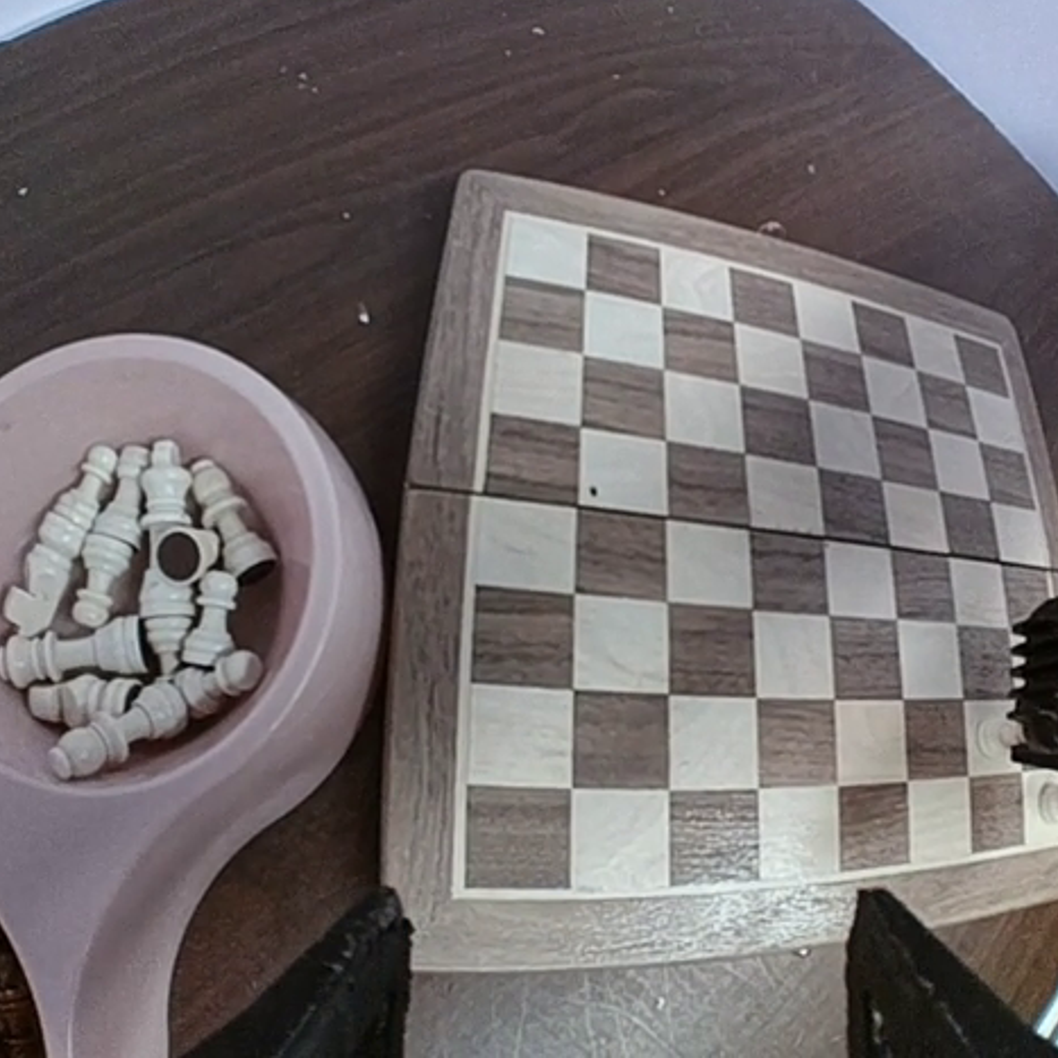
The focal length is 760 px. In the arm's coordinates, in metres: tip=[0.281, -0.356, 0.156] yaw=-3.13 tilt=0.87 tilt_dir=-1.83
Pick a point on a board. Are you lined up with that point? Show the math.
Board: pixel (730, 526)
Spot straight below the gripper: (498, 880)
Error right in the image ≈ 0.073 m
Error up in the image ≈ 0.116 m
Image right, in the arm's axes = (cos(yaw), sin(yaw)) = (cos(-3.13), sin(-3.13)) = (-1.000, -0.012)
Image up, in the arm's axes = (-sin(yaw), cos(yaw)) = (0.012, -1.000)
Move = error right * image right + error up * image up = 0.073 * (-1.000, -0.012) + 0.116 * (0.012, -1.000) = (-0.072, -0.117) m
New position = tip + move = (0.281, -0.356) + (-0.072, -0.117) = (0.209, -0.473) m
Distance to move = sqrt((-0.072)^2 + (-0.117)^2) = 0.137 m
Lined up (within 0.02 m)? 0.137 >= 0.02, so no
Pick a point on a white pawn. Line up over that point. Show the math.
White pawn: pixel (112, 542)
Spot straight below the gripper: (498, 880)
Error right in the image ≈ -0.125 m
Error up in the image ≈ 0.083 m
Image right, in the arm's axes = (cos(yaw), sin(yaw)) = (cos(-3.13), sin(-3.13)) = (-1.000, -0.012)
Image up, in the arm's axes = (-sin(yaw), cos(yaw)) = (0.012, -1.000)
Move = error right * image right + error up * image up = -0.125 * (-1.000, -0.012) + 0.083 * (0.012, -1.000) = (0.126, -0.082) m
New position = tip + move = (0.281, -0.356) + (0.126, -0.082) = (0.407, -0.438) m
Distance to move = sqrt(0.126^2 + (-0.082)^2) = 0.150 m
Already lined up (within 0.02 m)? 0.150 >= 0.02, so no
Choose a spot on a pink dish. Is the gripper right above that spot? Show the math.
Pink dish: pixel (96, 866)
Spot straight below the gripper: (498, 880)
Error right in the image ≈ -0.105 m
Error up in the image ≈ -0.008 m
Image right, in the arm's axes = (cos(yaw), sin(yaw)) = (cos(-3.13), sin(-3.13)) = (-1.000, -0.012)
Image up, in the arm's axes = (-sin(yaw), cos(yaw)) = (0.012, -1.000)
Move = error right * image right + error up * image up = -0.105 * (-1.000, -0.012) + (-0.008) * (0.012, -1.000) = (0.105, 0.009) m
New position = tip + move = (0.281, -0.356) + (0.105, 0.009) = (0.386, -0.347) m
Distance to move = sqrt(0.105^2 + 0.009^2) = 0.105 m
Lined up (within 0.02 m)? 0.105 >= 0.02, so no
